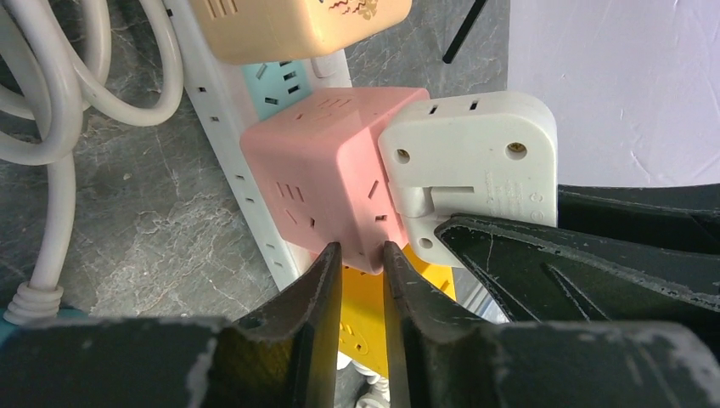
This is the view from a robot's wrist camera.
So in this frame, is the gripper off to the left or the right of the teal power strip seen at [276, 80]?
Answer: Right
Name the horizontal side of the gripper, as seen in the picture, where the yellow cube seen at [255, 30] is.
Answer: Left
